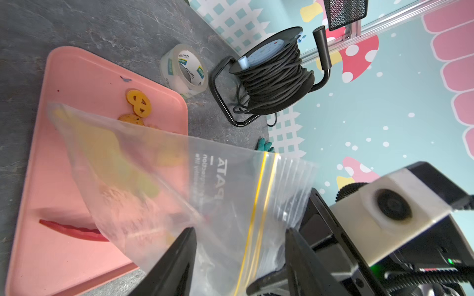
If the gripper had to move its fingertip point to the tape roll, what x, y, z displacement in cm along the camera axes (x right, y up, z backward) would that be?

(-13.2, 24.2, -31.4)

